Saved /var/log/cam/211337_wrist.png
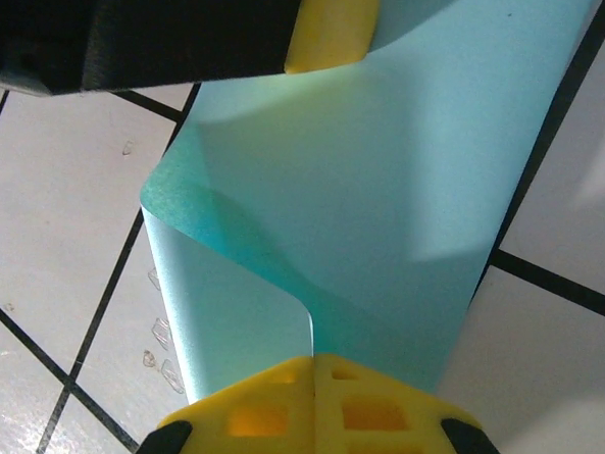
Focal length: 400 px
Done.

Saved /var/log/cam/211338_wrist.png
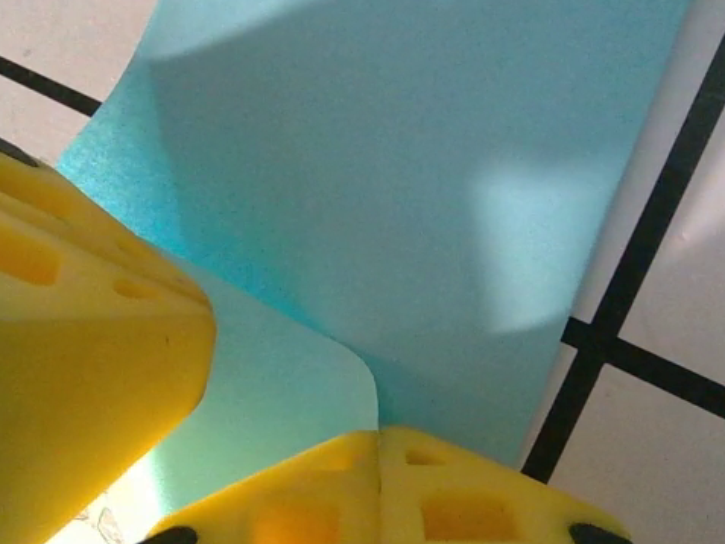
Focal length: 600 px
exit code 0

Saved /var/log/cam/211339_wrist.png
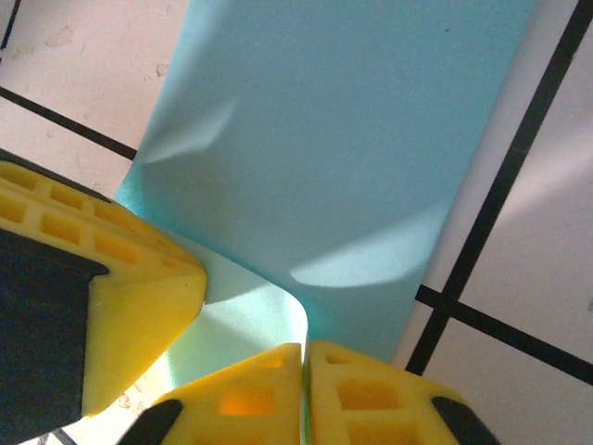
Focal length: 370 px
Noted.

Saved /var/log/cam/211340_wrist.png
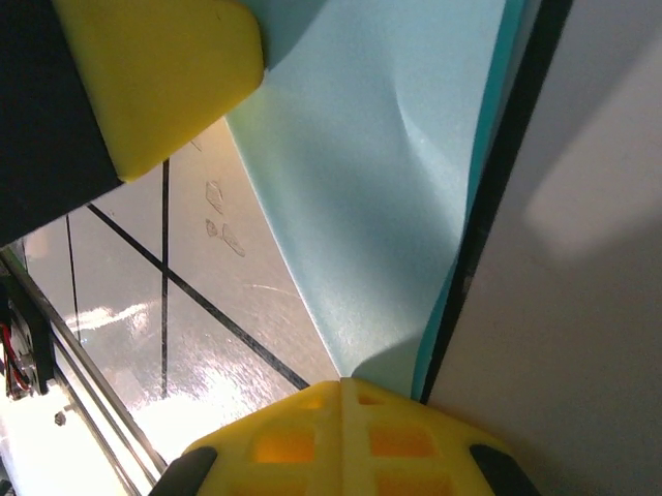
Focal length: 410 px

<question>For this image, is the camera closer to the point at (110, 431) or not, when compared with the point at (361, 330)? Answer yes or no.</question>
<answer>No.</answer>
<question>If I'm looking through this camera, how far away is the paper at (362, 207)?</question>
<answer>~8 centimetres.</answer>
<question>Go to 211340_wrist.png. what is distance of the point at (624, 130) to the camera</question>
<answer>~5 centimetres.</answer>
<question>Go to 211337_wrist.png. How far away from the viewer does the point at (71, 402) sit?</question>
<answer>~14 centimetres.</answer>
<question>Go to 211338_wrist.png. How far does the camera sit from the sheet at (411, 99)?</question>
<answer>~10 centimetres.</answer>
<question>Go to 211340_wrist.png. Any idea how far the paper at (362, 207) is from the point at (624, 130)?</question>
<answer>~4 centimetres.</answer>
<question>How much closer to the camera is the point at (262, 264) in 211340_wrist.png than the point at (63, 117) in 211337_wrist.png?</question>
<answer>5 centimetres.</answer>
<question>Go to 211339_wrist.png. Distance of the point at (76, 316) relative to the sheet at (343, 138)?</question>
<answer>~7 centimetres.</answer>
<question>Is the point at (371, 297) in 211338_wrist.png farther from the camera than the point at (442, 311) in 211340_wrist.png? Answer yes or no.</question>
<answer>Yes.</answer>
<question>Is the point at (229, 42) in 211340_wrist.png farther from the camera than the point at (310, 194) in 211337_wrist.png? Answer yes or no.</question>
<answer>No.</answer>
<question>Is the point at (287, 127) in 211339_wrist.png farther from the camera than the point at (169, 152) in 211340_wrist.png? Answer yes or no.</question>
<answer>Yes.</answer>
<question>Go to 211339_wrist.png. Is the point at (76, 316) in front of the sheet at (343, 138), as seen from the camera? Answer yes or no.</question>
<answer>Yes.</answer>
